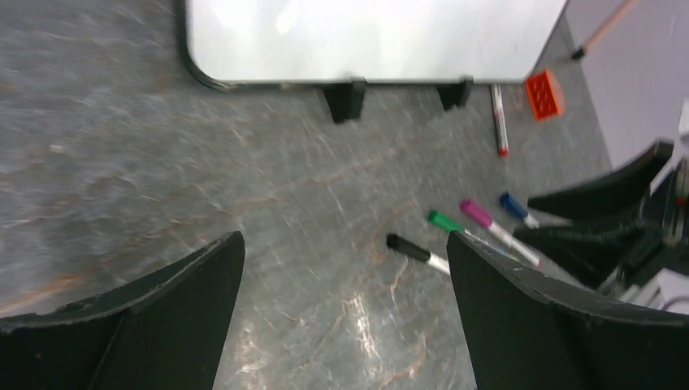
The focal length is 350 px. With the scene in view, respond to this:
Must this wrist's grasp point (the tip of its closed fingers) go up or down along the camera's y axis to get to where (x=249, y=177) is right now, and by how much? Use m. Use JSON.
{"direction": "up", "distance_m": 0.031}

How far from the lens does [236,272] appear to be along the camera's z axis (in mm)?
141

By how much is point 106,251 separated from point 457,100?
32.0 cm

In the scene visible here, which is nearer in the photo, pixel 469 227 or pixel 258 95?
pixel 258 95

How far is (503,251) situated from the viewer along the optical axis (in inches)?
14.94

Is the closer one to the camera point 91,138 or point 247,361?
point 91,138

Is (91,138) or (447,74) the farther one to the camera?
(447,74)

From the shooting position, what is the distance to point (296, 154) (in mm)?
250

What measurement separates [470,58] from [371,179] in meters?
0.165

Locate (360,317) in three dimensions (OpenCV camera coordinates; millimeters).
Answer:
(7, 87, 253)

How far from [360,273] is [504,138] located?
0.266 meters

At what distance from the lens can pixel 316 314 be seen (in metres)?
0.233

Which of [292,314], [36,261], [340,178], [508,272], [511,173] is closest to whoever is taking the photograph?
[508,272]

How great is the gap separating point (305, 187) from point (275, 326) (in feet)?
0.308

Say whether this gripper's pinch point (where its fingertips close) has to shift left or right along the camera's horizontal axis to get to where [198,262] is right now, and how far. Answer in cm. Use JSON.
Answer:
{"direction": "left", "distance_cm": 4.6}

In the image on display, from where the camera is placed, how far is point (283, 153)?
24.5 cm

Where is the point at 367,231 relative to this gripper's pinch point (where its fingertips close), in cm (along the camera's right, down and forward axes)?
(1.5, 0.9, 12.5)

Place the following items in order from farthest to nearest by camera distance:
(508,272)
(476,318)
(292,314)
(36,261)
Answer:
(292,314)
(36,261)
(476,318)
(508,272)

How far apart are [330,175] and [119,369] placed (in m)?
0.201

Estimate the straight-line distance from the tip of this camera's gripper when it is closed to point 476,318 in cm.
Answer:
5.9

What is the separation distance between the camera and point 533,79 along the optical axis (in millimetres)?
499

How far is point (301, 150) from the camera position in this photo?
0.833 feet

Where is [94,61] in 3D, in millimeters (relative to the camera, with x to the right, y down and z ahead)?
(-137, -73, 187)

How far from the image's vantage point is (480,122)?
0.409 meters

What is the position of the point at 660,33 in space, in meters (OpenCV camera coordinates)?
(0.543, -0.285, 0.611)

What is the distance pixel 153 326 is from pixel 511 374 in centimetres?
9.6

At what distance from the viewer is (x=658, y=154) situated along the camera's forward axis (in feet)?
0.848
